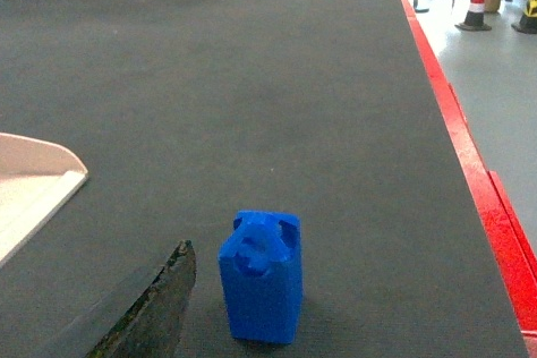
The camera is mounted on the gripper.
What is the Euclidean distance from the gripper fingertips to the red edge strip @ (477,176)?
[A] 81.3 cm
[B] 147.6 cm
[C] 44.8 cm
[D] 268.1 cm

C

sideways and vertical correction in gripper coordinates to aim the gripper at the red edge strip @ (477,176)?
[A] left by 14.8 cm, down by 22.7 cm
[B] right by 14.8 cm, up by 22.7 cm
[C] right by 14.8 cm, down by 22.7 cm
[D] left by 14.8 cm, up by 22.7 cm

C

